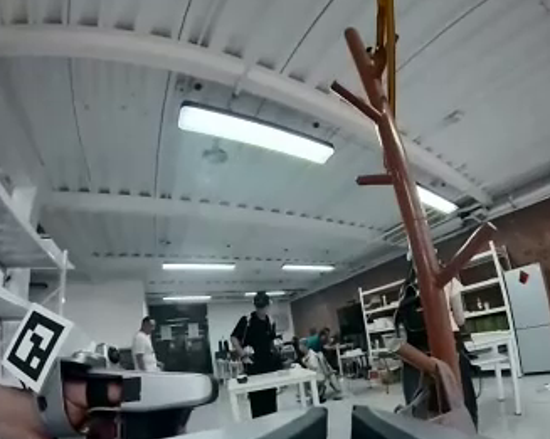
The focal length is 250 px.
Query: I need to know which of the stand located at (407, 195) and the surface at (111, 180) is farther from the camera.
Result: The surface at (111, 180)
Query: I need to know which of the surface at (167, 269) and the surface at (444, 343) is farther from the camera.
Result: The surface at (167, 269)
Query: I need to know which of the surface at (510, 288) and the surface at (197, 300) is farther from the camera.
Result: The surface at (197, 300)
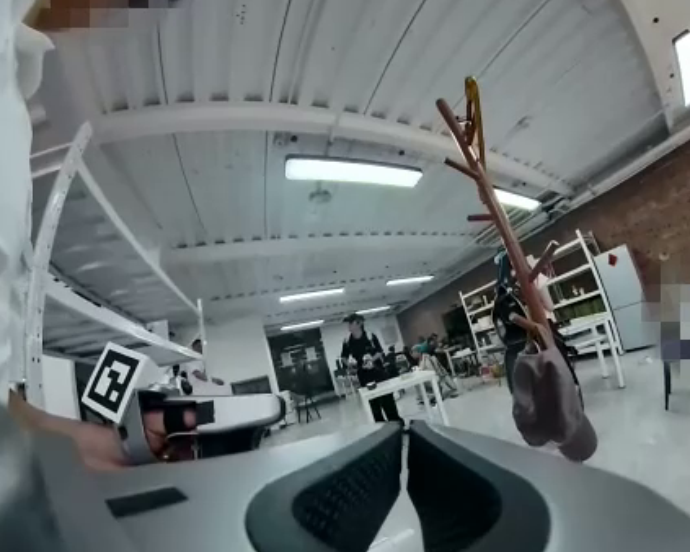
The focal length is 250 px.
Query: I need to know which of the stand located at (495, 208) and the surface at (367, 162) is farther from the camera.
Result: The surface at (367, 162)
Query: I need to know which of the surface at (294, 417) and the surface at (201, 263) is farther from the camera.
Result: The surface at (294, 417)
